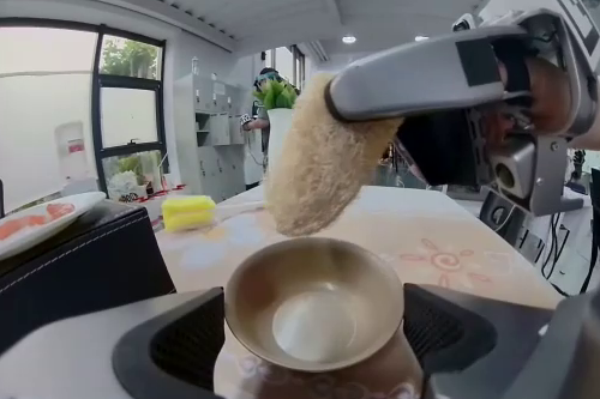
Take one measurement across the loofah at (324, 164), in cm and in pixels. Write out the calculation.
Physical span ≈ 5.4 cm
Edge pixels: (284, 141), (361, 185)
Apparent span = sqrt((361 - 284)^2 + (185 - 141)^2) = 89 px
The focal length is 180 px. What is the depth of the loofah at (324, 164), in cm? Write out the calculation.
Depth = focal length * physical span / apparent span = 180 * 5.4 / 89 = 10.9 cm
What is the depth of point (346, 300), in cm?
13.7
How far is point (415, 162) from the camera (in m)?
0.128
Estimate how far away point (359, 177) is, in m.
0.107
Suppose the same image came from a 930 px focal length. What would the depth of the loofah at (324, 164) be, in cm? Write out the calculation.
Depth = focal length * physical span / apparent span = 930 * 5.4 / 89 = 56.4 cm
